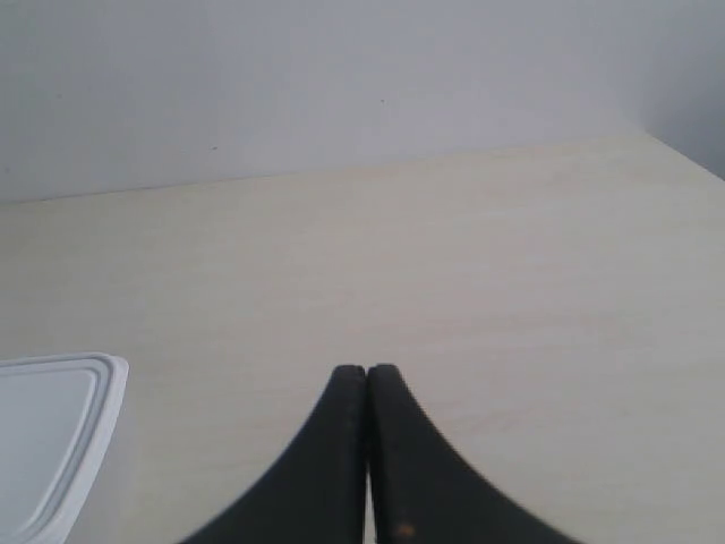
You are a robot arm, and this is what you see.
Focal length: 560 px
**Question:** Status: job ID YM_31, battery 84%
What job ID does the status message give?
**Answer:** YM_31

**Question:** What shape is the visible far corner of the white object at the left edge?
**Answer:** Its corner is rounded.

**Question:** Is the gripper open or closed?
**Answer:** Closed

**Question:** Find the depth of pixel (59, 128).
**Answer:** About 25.8 inches

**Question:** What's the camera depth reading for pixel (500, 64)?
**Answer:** About 25.4 inches

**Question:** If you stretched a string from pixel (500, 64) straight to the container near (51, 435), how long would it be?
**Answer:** About 22.5 inches

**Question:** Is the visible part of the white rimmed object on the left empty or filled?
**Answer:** The part in view looks empty.

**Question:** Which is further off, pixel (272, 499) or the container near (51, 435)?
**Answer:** The container near (51, 435)

